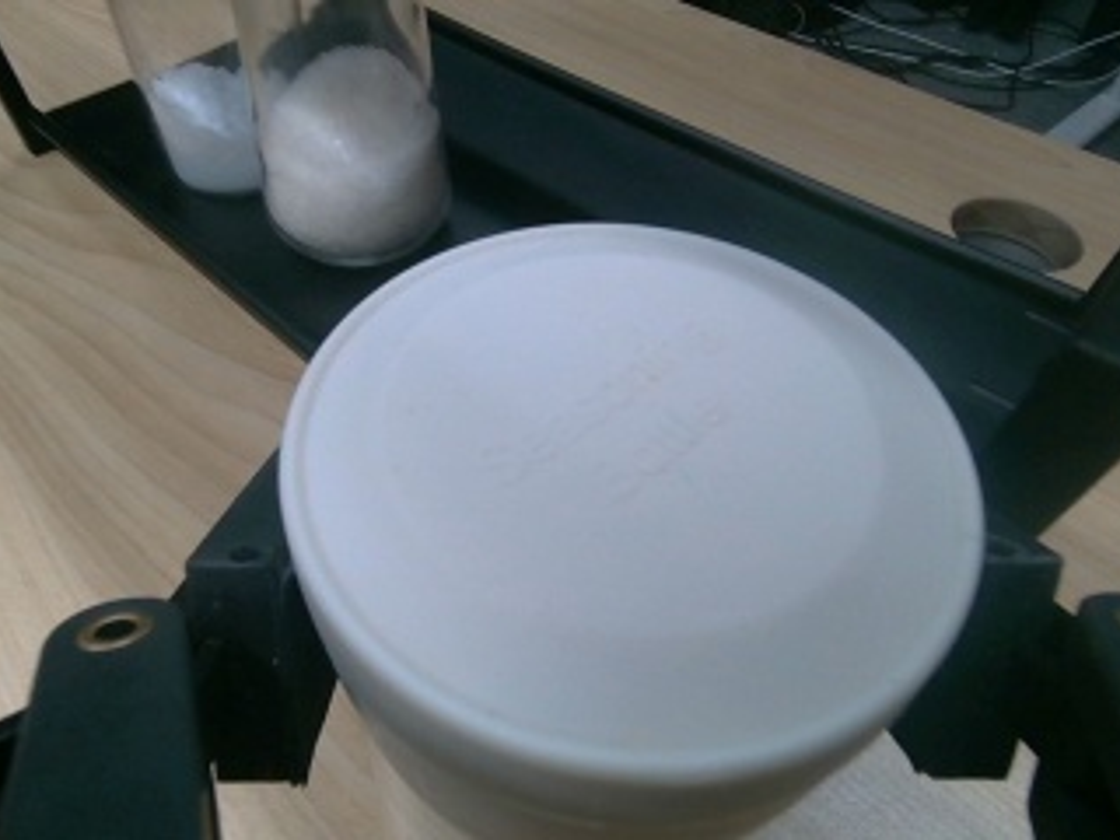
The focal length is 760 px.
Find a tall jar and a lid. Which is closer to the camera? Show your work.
Tall jar: at (337, 134), depth ≈ 22.8 cm
Lid: at (631, 481), depth ≈ 6.9 cm
Comparison: 6.9 < 22.8
Closer: lid
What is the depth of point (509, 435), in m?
0.072
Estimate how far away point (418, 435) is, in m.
0.072
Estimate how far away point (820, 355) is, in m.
0.078
